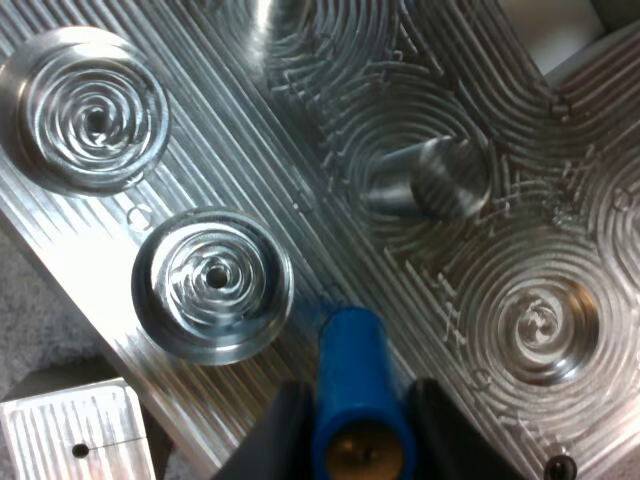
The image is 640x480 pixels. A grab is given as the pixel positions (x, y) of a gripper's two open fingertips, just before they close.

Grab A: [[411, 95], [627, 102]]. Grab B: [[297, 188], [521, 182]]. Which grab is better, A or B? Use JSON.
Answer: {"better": "B", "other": "slips"}

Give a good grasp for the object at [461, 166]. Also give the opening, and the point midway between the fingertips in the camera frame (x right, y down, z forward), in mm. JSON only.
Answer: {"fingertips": [[407, 101], [415, 258]], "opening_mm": 38, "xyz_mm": [20, -17, 148]}

